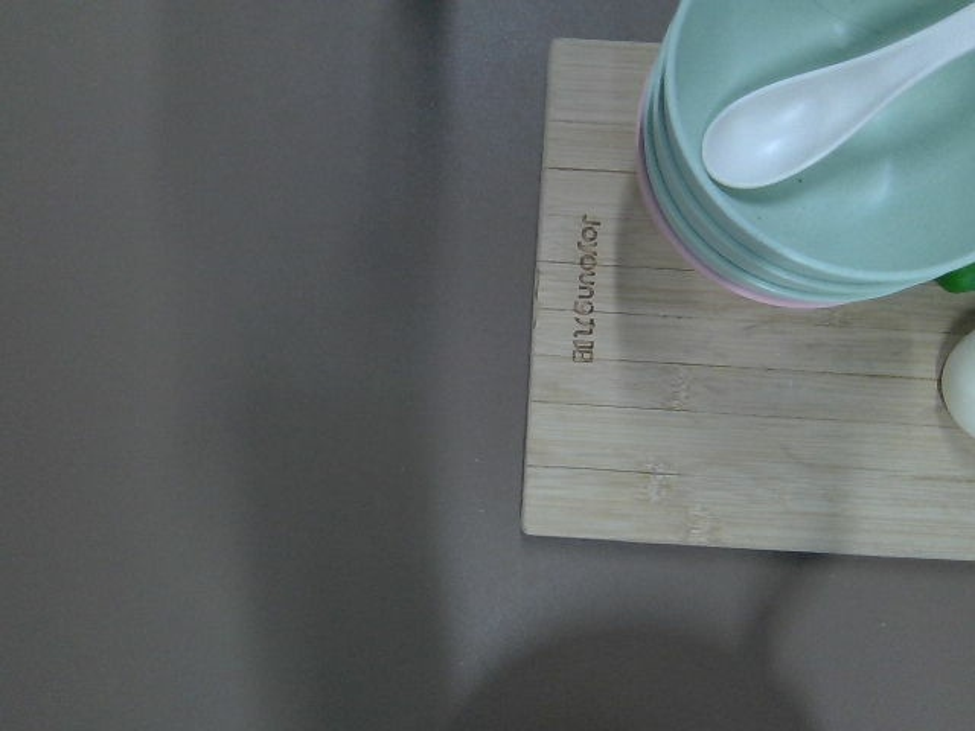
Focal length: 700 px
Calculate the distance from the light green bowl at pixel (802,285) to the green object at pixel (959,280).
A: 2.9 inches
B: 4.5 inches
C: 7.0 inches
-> B
